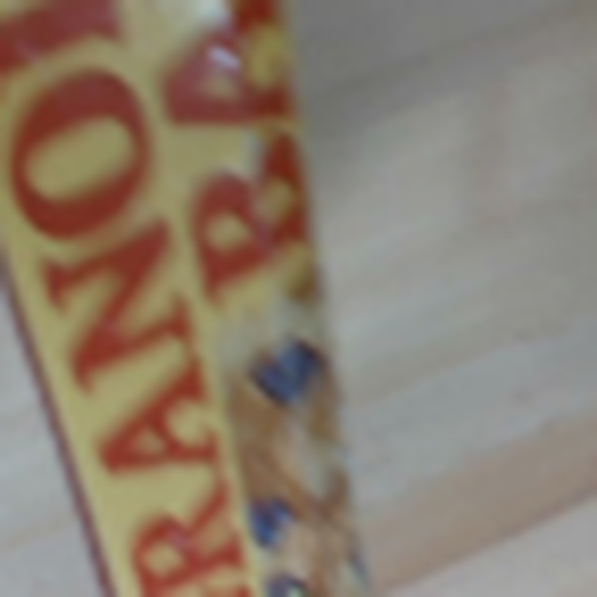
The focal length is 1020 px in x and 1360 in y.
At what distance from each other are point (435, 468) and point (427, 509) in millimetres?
14

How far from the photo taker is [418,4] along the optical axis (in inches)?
10.07

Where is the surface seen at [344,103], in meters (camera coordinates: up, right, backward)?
(0.037, 0.012, -0.260)

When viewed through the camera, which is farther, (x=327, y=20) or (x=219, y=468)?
(x=327, y=20)

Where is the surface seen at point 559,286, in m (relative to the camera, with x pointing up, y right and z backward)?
(0.003, 0.080, -0.318)

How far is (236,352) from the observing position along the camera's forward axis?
0.121 metres

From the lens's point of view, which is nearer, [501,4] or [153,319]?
[153,319]

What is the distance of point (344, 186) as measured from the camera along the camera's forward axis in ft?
0.890

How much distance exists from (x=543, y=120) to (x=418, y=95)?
41 millimetres

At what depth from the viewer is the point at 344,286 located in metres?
0.286

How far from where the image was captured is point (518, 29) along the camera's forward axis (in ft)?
0.888

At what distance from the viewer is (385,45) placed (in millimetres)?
257

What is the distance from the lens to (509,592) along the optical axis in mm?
380

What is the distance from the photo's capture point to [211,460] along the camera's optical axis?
5.01 inches

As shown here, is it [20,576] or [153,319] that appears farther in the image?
[20,576]

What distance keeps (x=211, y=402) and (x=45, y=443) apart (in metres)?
0.158

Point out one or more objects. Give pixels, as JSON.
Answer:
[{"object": "long narrow strip", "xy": [186, 319]}]
